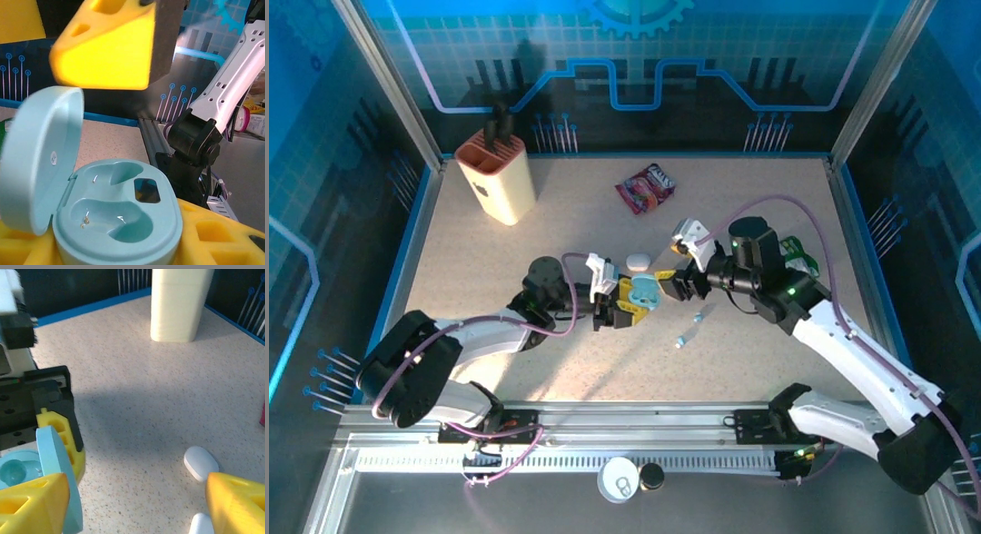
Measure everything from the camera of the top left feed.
Depth to the pale blue charging case at column 121, row 215, please. No need to be exact. Answer in a sentence.
Answer:
The camera is 7 cm from the pale blue charging case at column 121, row 215.
Compared to point column 212, row 182, how much farther from the lens is point column 152, row 130? No need to be exact. Tell me briefly.
Answer:
Estimated 18 cm.
Can you tell how far point column 181, row 66 is from the camera? No need to be exact. Answer in a sentence.
Answer:
Point column 181, row 66 sits about 66 cm away.
Please determine how far apart point column 181, row 66 and the pale blue charging case at column 121, row 215 are. No need to be exact. Tell me briefly.
Answer:
Best guess: 65 cm.
Please estimate how far point column 212, row 182 lies from point column 97, row 212. No need to be exact. Tell me briefly.
Answer:
Roughly 46 cm.
How much is the distance from point column 123, row 40 to point column 61, row 187? No need to be exact. Tell me briefly.
Answer:
Close to 5 cm.
